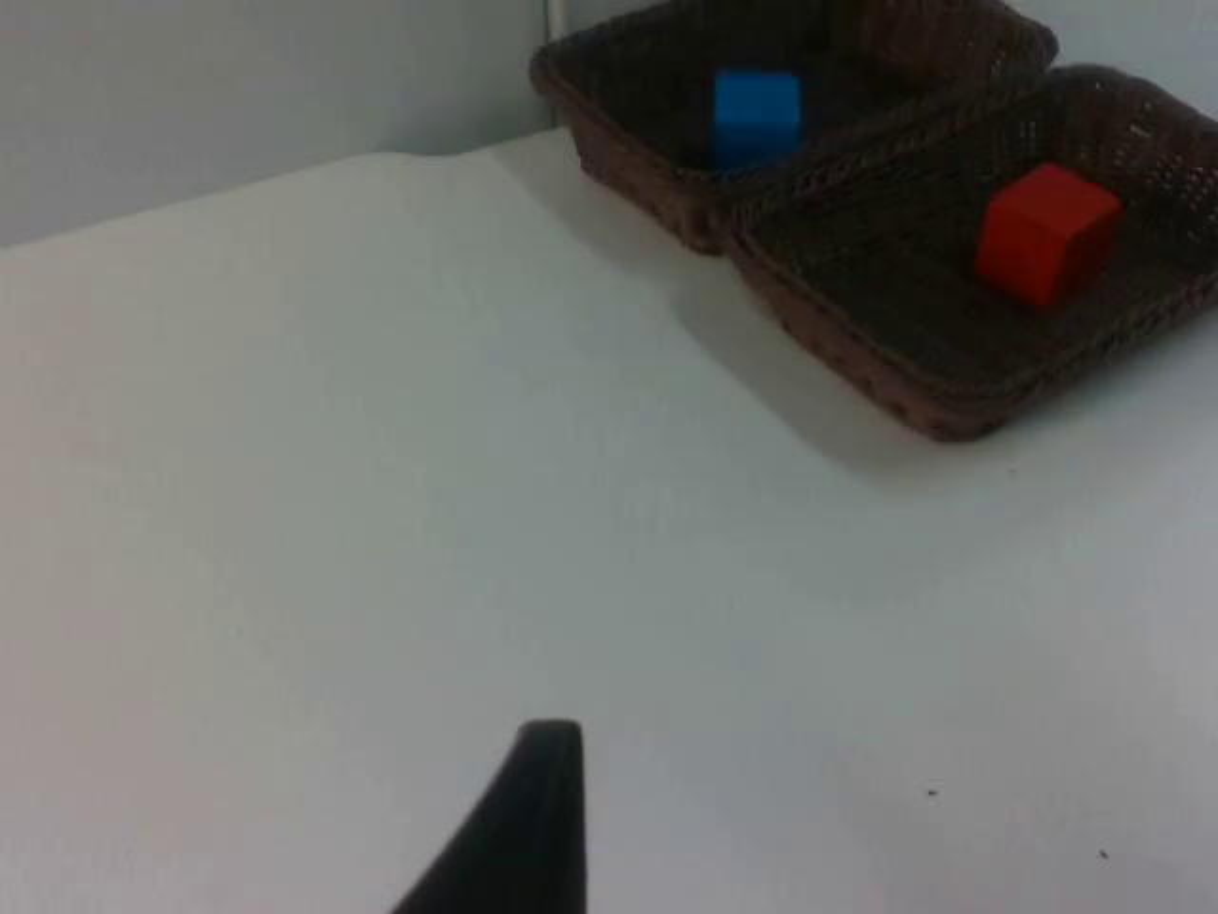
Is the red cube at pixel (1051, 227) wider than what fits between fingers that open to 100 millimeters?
no
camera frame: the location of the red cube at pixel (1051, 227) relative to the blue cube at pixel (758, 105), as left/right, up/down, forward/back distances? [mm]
138 millimeters right, 87 millimeters down, 78 millimeters back
